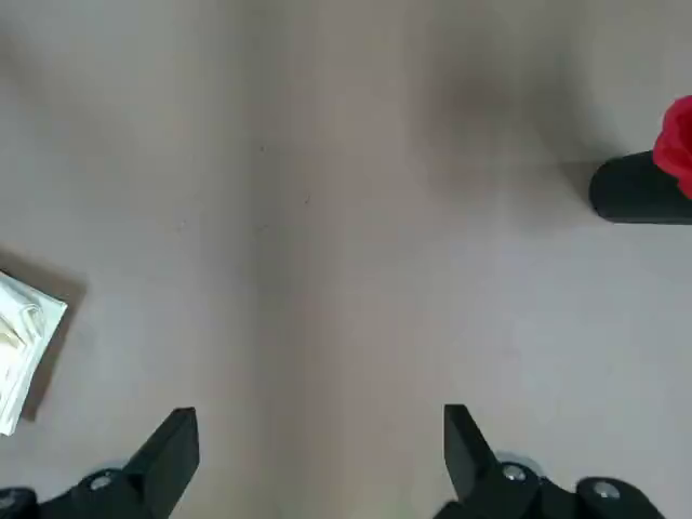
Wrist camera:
**What's the depth of the spot at (x=569, y=351) in this frame? (Unit: cm) Number only.**
63

**How far is the spot at (x=123, y=131) from where the picture was taken? (Unit: cm) Number only.**
61

**does the spot at (x=447, y=302) sit further than 200 centimeters away from the lens**
Nope

**How far away does the spot at (x=550, y=475) sit from the point where this was shot? (Unit: cm) Number only.**
65

**Guess how far the spot at (x=551, y=51) is from the lens. (Unit: cm) Number only.**
58

**The spot at (x=123, y=131) and the spot at (x=247, y=354): distance? (Unit: cm) Number only.**
38

